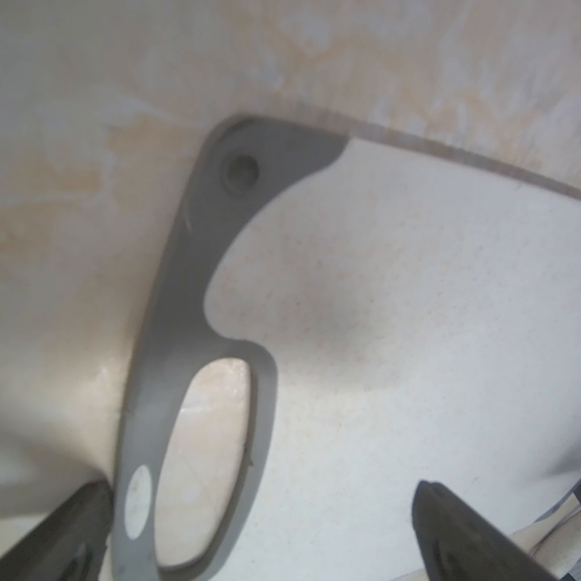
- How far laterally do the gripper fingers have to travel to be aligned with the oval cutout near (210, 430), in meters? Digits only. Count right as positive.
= -0.010
